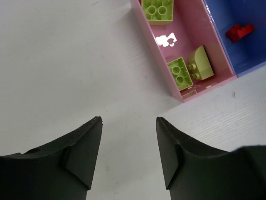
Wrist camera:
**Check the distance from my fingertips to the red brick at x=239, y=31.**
216 mm away.

